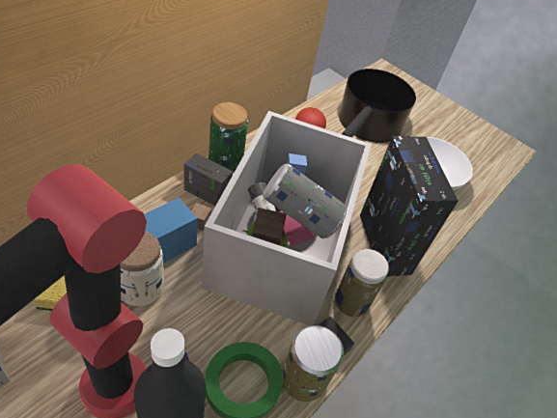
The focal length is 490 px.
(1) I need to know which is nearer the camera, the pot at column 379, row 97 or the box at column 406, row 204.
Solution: I'd say the box.
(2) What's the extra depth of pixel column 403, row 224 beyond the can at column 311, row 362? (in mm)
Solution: Roughly 149 mm.
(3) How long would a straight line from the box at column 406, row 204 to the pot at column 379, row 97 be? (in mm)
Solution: Roughly 544 mm.
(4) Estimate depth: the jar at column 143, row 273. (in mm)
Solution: It's roughly 729 mm from the lens.
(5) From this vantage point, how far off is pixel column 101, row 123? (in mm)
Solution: 1091 mm, roughly.
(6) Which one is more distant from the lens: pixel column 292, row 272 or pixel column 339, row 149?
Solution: Pixel column 339, row 149, by depth.
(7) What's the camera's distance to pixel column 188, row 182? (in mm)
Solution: About 952 mm from the camera.
